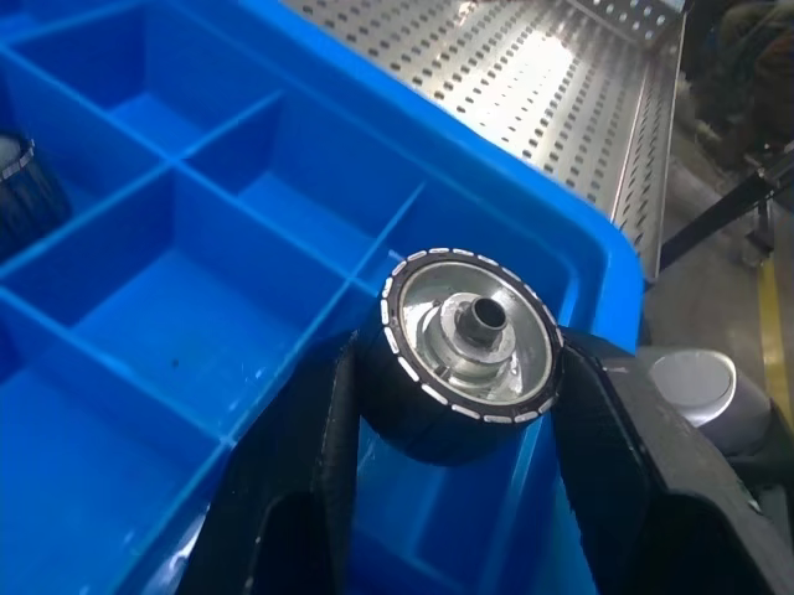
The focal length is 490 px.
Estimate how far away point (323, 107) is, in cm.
15.9
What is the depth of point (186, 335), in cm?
14.3
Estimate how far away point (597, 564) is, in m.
0.07
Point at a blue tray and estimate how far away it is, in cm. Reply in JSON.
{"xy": [249, 172], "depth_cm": 17.1}
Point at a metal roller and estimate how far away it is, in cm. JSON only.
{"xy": [462, 341], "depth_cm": 8.6}
